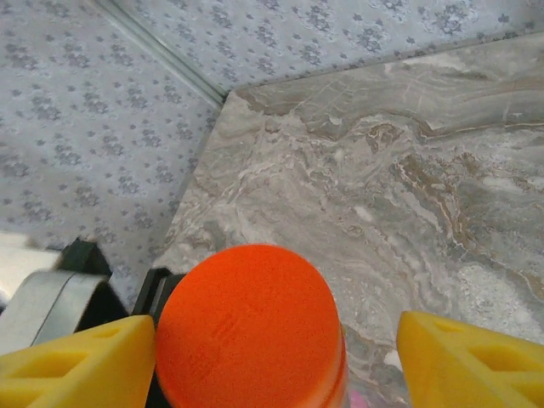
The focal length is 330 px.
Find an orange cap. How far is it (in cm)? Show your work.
Position in the image: (250, 333)
Edges: (158, 326), (340, 326)
Apparent size = 340 − 158 = 182 px
Real size ≈ 4.7 cm
Depth = focal length × real size / apparent size = 330 × 4.7 / 182 = 8.5 cm
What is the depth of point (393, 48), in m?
0.52
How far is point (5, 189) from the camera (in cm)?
56.4
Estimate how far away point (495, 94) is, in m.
0.40
